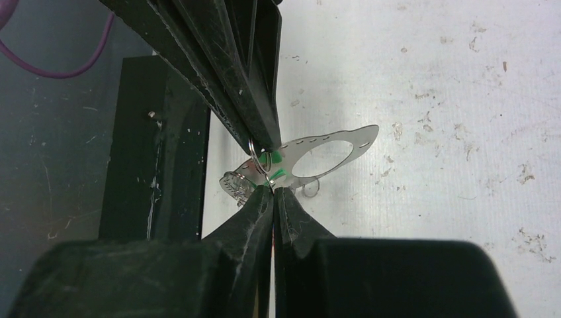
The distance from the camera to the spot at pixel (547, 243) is 279 mm.
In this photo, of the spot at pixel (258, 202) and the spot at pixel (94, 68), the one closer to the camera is the spot at pixel (258, 202).
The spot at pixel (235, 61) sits 116 mm from the camera.
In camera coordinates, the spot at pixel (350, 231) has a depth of 312 mm.
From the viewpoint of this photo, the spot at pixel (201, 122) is 370 mm away.
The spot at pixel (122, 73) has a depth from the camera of 403 mm.
